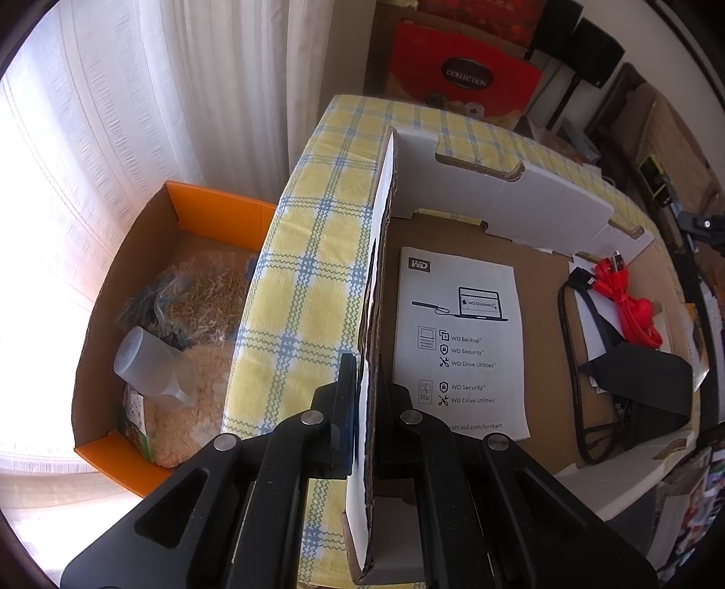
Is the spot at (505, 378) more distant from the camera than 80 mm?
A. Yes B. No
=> A
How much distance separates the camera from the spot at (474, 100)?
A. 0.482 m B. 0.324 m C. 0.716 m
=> A
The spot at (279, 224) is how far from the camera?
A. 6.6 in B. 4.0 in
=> A
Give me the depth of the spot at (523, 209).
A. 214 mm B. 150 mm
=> B
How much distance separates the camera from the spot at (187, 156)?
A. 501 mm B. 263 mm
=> B
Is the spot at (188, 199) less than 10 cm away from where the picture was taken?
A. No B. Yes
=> A
